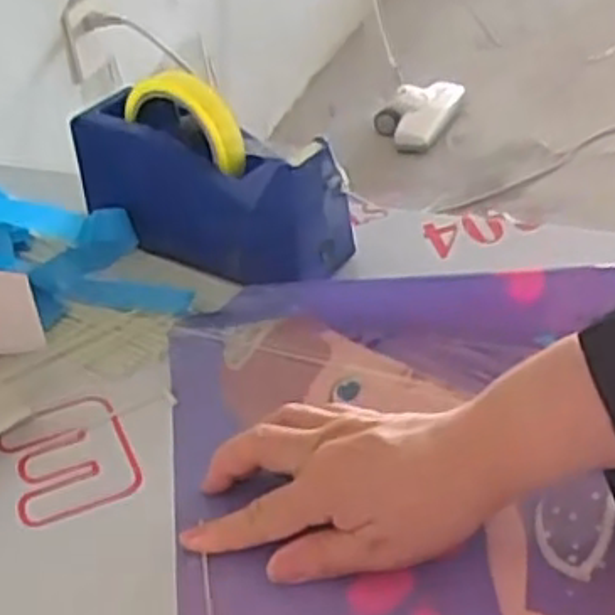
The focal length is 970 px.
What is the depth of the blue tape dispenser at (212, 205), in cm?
67.1
